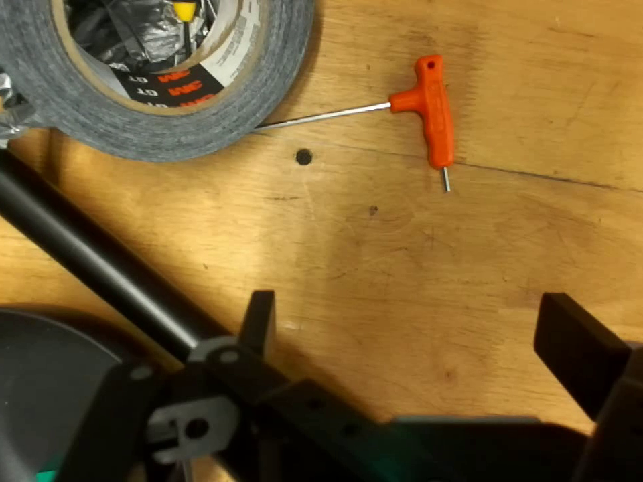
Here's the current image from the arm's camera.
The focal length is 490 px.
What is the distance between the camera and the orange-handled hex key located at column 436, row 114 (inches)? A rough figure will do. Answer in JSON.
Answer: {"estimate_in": 10}
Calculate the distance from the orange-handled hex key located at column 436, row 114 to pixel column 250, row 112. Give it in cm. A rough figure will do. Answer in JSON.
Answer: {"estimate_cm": 10}
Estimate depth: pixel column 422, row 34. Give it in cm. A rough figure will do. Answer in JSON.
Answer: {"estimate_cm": 27}
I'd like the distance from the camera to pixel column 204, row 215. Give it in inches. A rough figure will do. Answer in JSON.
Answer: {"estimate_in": 11}
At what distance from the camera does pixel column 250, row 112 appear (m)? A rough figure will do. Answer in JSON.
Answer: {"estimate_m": 0.23}
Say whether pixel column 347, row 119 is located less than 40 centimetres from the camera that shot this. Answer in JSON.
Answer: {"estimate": true}
